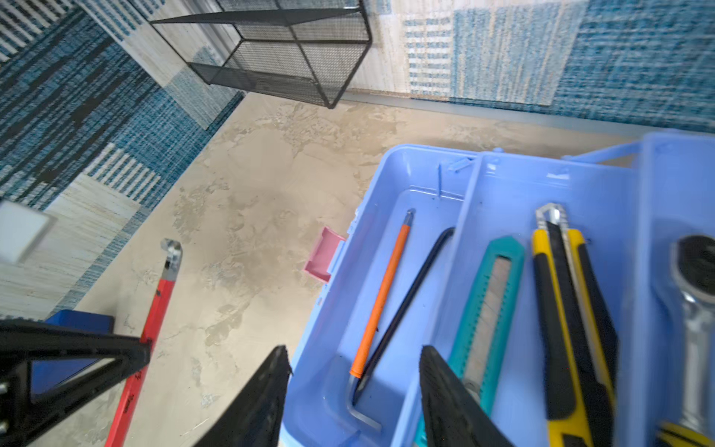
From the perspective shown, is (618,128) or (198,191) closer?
(618,128)

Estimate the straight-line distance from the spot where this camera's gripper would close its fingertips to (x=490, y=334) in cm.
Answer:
11.6

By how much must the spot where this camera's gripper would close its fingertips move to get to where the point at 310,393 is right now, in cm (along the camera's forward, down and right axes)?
(13.6, 9.8, -3.8)

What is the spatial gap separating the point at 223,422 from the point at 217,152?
21.85 inches

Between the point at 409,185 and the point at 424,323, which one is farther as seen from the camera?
the point at 409,185

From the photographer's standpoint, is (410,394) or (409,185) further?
(409,185)

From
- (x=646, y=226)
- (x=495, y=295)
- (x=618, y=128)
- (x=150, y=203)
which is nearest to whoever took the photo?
(x=646, y=226)

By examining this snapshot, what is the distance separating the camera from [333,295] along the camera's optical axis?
0.763 feet

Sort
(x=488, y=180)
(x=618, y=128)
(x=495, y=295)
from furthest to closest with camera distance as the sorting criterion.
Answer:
(x=618, y=128)
(x=488, y=180)
(x=495, y=295)

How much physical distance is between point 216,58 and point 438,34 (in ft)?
1.681

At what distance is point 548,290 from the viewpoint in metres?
0.161

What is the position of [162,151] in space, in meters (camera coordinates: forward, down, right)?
(0.551, -0.141, -0.418)

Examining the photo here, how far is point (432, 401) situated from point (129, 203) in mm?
677

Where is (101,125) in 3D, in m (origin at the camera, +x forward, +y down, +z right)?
(0.463, -0.164, -0.464)

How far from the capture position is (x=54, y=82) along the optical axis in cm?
40.8

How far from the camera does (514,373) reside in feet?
0.511

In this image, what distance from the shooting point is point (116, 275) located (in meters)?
0.452

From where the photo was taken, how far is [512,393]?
0.152 metres

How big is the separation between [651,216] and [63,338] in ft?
1.137

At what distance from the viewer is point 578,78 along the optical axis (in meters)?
0.293

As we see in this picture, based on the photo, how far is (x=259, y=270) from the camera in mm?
353

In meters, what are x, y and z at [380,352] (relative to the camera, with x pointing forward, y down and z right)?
(0.250, 0.123, 0.026)

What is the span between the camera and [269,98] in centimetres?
55.3

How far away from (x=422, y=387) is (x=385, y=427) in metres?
0.179

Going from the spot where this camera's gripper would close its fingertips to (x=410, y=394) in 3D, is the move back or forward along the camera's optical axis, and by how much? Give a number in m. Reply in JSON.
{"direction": "forward", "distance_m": 0.058}

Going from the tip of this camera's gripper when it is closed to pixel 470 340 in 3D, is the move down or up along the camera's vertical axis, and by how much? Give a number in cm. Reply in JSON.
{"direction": "down", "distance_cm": 2.4}

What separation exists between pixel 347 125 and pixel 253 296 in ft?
0.951
